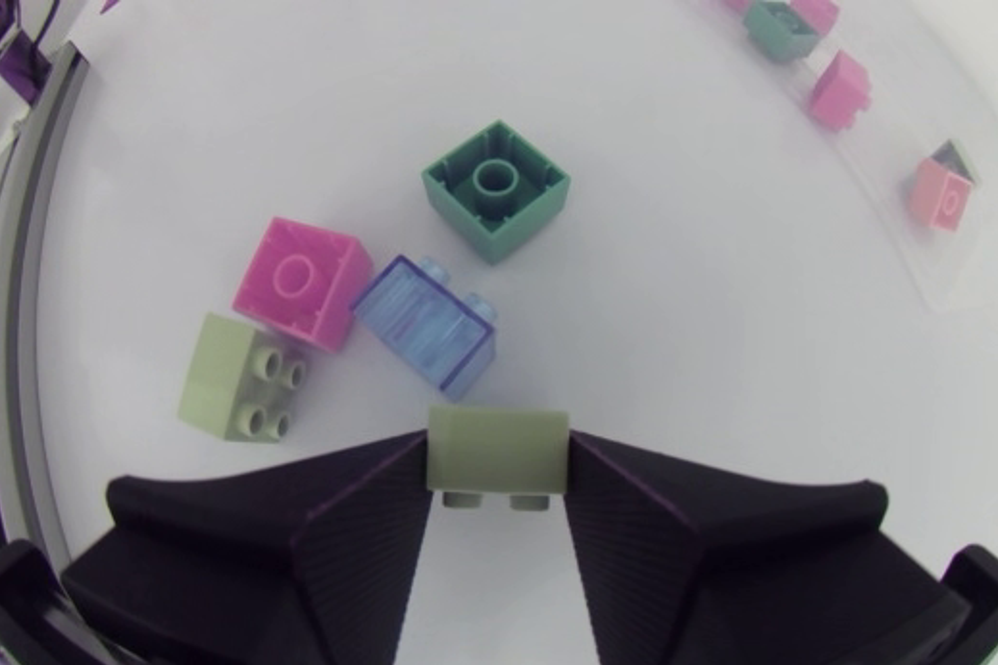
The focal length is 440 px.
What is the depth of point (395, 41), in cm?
16.9
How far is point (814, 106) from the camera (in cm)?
15.6
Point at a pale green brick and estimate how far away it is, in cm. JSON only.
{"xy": [499, 456], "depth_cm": 8.8}
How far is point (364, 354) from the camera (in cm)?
13.0
